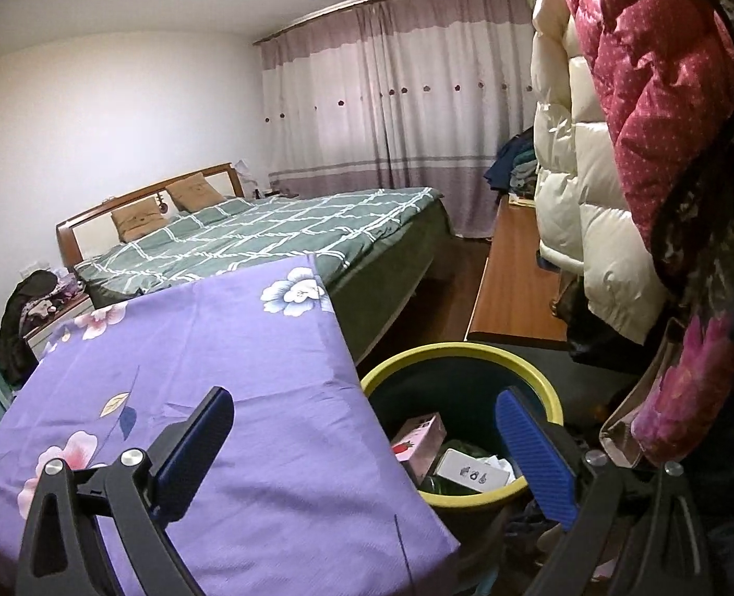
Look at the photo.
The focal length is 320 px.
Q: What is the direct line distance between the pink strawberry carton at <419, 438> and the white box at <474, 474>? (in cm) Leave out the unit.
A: 9.5
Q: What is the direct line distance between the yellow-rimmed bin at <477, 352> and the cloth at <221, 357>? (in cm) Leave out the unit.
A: 32.5
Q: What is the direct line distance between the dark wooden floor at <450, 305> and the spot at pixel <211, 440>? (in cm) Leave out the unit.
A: 196.9
